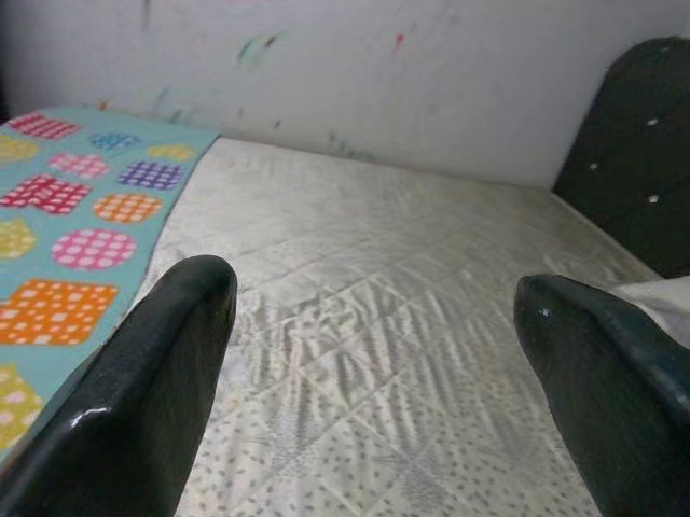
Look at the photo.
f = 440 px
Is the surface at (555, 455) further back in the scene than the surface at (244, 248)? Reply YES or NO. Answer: NO.
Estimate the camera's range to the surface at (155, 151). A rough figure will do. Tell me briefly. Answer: It's 116 centimeters away.
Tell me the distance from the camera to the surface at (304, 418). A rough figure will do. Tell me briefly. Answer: Approximately 55 centimeters.
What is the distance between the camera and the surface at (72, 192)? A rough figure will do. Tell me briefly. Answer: Somewhere near 90 centimeters.
